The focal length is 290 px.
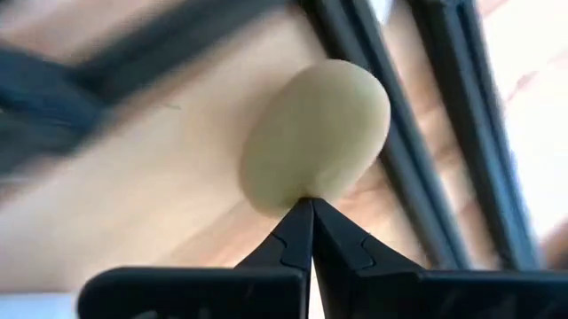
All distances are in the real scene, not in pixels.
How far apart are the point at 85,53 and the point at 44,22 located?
17 millimetres

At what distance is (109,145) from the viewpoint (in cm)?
13.0

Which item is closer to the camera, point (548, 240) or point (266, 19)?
point (266, 19)

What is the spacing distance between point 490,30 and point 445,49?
5.2 cm

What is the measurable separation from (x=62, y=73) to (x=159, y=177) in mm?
58

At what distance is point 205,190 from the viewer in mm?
148

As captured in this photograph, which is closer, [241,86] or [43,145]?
[43,145]

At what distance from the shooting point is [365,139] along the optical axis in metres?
0.118

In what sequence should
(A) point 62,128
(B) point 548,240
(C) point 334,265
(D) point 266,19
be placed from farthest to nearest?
(B) point 548,240 → (D) point 266,19 → (A) point 62,128 → (C) point 334,265

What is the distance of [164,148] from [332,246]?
98 millimetres

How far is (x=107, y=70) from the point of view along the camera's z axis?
0.109 meters

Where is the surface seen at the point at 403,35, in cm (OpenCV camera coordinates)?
(6.6, -7.0, 16.0)

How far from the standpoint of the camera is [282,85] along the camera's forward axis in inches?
5.77

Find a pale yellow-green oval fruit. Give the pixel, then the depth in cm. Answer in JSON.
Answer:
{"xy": [316, 133], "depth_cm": 11.9}

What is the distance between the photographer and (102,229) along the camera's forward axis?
0.137 m

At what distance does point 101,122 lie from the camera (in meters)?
0.104

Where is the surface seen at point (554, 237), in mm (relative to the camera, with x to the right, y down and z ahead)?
(231, 65, 246)

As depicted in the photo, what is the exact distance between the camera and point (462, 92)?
16.2 centimetres
